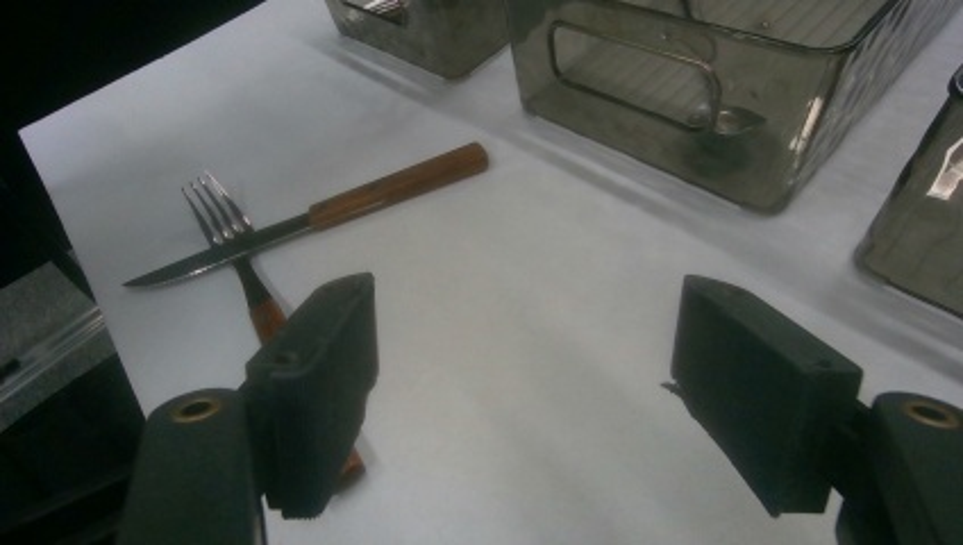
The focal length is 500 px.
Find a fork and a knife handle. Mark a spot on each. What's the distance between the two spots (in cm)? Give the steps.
Fork: at (221, 221), depth ≈ 27.8 cm
Knife handle: at (459, 164), depth ≈ 25.7 cm
Gap in the image plane ≈ 13.8 cm
Depth gap = 27.8 − 25.7 = 2.1 cm
Straight-line distance = √(gap in the image plane² + depth gap²) = √(13.8² + 2.1²) = 14.0 cm
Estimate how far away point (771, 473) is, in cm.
7.3
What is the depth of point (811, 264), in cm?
19.2
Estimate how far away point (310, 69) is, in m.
0.37
